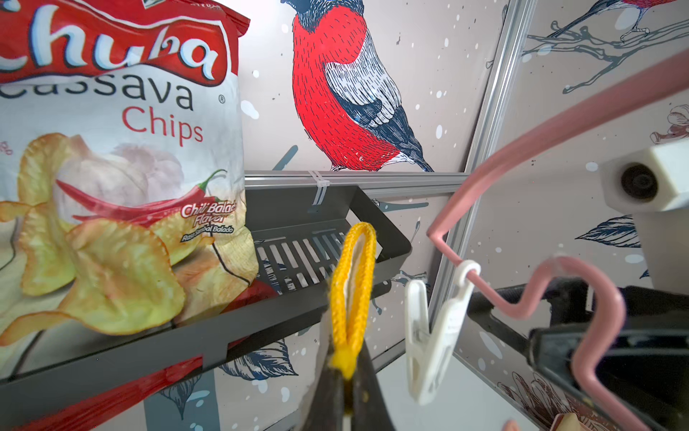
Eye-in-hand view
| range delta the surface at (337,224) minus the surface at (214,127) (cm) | 17.6 |
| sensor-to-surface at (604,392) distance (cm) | 8.8 |
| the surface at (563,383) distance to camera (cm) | 9.3 |
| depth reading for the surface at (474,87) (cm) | 52.8 |
